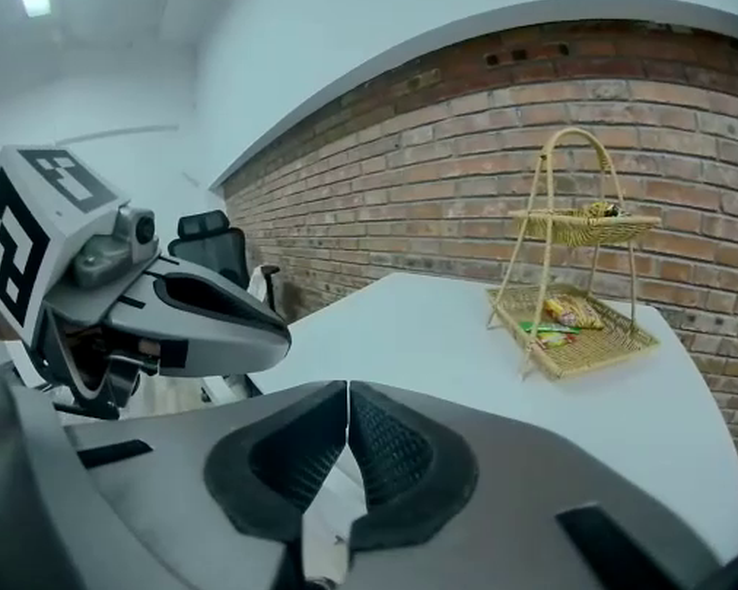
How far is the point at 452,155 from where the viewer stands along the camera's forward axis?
537 millimetres

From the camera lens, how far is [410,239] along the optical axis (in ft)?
2.383

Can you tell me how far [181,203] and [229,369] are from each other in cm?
238.5

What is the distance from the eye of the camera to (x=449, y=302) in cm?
53.2

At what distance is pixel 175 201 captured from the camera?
1509 millimetres

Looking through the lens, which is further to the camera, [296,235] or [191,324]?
[296,235]

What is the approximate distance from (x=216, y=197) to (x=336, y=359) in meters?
2.279

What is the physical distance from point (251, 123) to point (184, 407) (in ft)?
5.391

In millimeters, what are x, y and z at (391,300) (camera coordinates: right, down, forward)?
(59, 15, 577)

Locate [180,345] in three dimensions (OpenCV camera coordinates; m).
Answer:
(-0.088, 0.026, 0.083)

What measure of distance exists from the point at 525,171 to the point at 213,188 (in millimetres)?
2399

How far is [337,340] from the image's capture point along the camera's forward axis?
17.06 inches

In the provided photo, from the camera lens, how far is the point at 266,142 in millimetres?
934

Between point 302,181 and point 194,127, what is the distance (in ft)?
5.832

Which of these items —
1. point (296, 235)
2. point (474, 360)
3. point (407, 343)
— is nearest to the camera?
point (474, 360)

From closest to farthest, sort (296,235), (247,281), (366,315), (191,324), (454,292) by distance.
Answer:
(191,324), (366,315), (454,292), (296,235), (247,281)

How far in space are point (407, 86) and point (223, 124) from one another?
53.21 inches

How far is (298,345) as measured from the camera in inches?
16.68

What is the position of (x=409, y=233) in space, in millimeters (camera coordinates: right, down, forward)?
(136, -204, 720)

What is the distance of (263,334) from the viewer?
125mm

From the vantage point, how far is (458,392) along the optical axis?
0.923 feet

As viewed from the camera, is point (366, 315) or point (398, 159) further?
point (398, 159)

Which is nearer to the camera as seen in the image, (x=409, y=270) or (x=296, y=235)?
(x=409, y=270)
